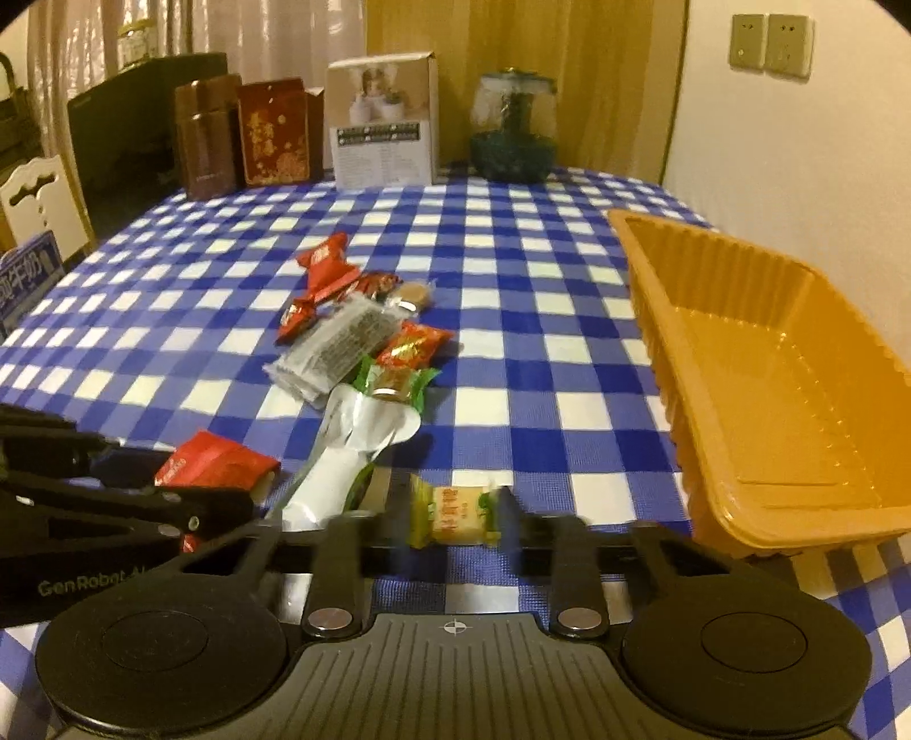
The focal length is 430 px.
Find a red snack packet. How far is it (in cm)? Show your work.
Pixel: (413, 348)
Endpoints: (397, 334), (430, 359)
Size in the image = √((430 - 397)² + (359 - 334)²) = 41 px
Physical size ≈ 2.4 cm
Distance from the camera = focal length · physical size / size in the image = 430 · 2.4 / 41 = 25.2 cm
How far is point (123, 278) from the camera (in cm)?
34.1
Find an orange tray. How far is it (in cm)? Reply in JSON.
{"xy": [789, 402], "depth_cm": 22.7}
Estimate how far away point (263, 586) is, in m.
0.064
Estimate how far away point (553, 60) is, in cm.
49.1
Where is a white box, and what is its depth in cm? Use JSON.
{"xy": [381, 101], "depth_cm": 43.3}
